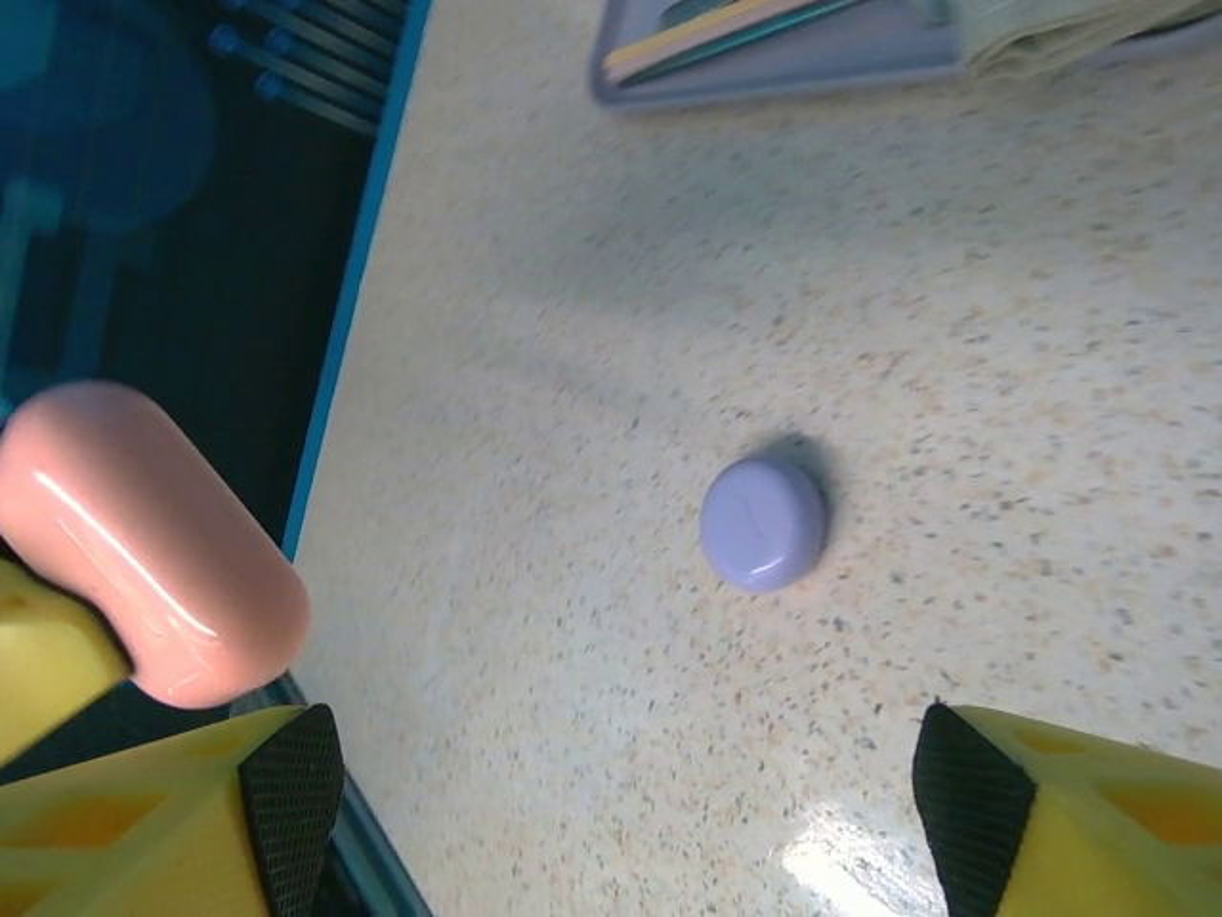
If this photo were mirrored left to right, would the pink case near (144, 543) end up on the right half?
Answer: Yes.
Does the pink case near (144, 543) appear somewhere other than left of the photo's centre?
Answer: No.
